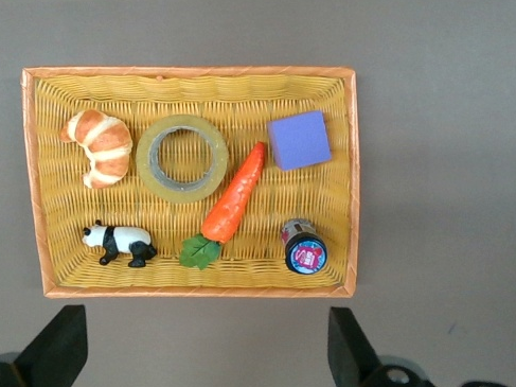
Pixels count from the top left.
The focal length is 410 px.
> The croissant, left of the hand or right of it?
Left.
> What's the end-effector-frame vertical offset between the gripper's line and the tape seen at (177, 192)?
1.2 cm up.
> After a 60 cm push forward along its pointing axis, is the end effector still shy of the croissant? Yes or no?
No.
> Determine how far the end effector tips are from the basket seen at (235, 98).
40.4 cm.
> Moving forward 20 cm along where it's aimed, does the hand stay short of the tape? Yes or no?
Yes.
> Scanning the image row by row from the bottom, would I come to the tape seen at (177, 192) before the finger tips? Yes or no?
No.
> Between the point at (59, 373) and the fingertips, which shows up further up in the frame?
The fingertips.
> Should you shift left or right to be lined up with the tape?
Left.
